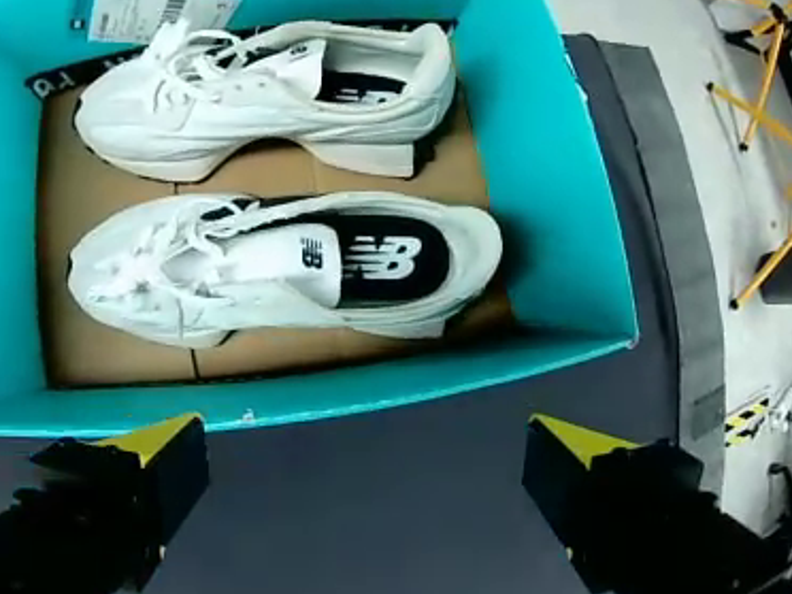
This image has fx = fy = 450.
<question>Please check if the shoe at pixel <188, 269>'s width goes beyond 0.03 m. Return JSON.</question>
<answer>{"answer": true}</answer>
